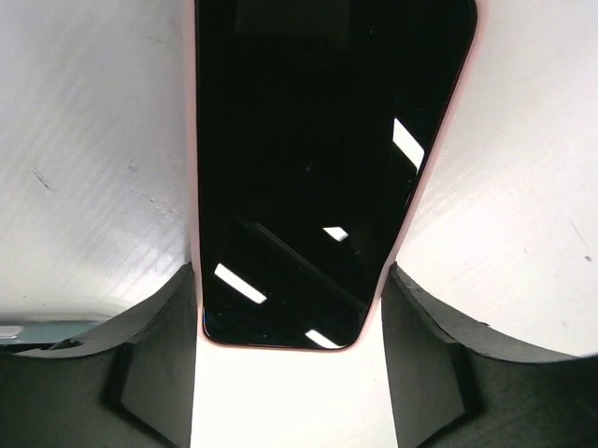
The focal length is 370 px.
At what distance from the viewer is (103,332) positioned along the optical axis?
3.17 inches

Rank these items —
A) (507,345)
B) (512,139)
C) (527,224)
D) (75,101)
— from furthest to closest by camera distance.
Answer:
(527,224)
(512,139)
(75,101)
(507,345)

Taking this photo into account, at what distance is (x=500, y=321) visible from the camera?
195mm

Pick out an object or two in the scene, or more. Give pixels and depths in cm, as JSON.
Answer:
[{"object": "pink phone", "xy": [308, 140], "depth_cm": 10.8}]

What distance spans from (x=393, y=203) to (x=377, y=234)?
13 mm

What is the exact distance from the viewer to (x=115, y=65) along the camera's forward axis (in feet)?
0.323

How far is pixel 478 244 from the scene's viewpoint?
6.17 inches

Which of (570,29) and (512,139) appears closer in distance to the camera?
(570,29)

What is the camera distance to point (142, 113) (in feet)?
0.352

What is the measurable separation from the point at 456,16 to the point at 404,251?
0.290 feet

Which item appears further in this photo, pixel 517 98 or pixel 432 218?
pixel 432 218

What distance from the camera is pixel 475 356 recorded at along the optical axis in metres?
0.063

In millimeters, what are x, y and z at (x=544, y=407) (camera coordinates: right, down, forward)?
(34, 25, 51)

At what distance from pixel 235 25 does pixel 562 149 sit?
120 mm

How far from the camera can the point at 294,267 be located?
137 mm

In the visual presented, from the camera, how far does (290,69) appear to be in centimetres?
9.6

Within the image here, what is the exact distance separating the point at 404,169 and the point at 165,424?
0.324 feet

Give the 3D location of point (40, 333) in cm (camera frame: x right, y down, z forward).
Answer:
(-10.9, 4.3, 15.2)
